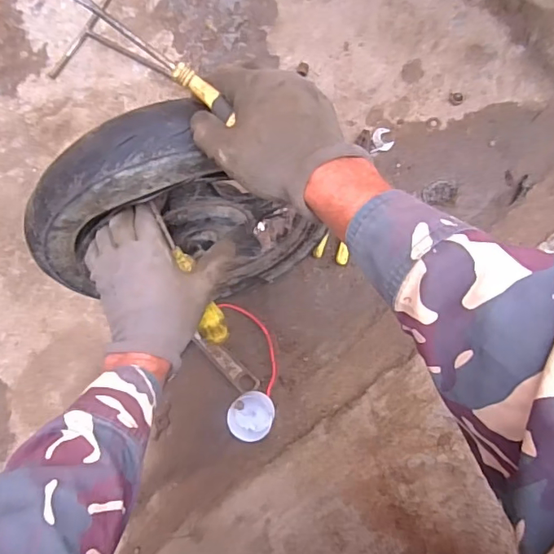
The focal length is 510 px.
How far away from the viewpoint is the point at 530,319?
0.277 meters

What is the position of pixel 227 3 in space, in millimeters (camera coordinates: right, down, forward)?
(-77, -425, 798)

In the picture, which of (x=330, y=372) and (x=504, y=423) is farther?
(x=330, y=372)

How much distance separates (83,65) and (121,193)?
0.472 m

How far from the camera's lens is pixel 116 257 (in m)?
0.464

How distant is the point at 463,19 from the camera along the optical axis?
784 millimetres

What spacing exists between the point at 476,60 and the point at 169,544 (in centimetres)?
81.7

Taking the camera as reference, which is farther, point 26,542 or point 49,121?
point 49,121

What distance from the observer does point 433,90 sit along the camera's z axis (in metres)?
0.769

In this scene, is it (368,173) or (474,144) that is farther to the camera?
(474,144)

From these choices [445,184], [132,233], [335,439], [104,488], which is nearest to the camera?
[104,488]

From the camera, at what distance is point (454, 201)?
2.459ft

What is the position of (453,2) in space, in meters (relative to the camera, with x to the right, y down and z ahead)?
(0.272, -0.423, 0.790)

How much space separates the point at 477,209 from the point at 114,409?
584 millimetres

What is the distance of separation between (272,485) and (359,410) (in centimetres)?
15.2

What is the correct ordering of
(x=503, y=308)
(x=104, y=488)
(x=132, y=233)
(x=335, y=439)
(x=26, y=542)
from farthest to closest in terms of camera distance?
(x=335, y=439), (x=132, y=233), (x=104, y=488), (x=26, y=542), (x=503, y=308)

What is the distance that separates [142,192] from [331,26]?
0.514 meters

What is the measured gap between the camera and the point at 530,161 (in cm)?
74.8

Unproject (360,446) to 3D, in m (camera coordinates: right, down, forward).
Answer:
(0.108, 0.220, 0.664)

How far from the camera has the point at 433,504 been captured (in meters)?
0.615

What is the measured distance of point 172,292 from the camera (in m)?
0.453

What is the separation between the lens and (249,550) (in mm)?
649

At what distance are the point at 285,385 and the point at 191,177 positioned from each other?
1.236 feet
